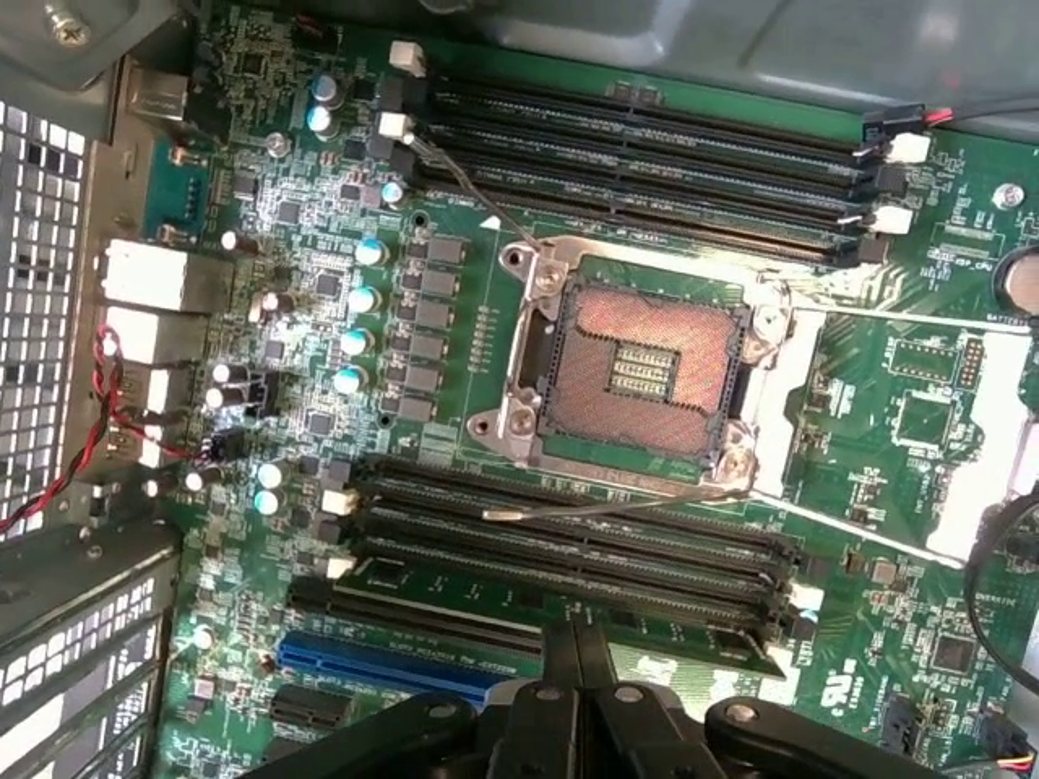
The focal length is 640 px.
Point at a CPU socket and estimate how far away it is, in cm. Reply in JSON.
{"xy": [625, 374], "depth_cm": 20.8}
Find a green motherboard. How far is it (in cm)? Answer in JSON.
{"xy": [911, 417], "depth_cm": 20.5}
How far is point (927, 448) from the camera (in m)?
0.205
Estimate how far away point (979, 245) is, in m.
0.198
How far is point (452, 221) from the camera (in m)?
0.206
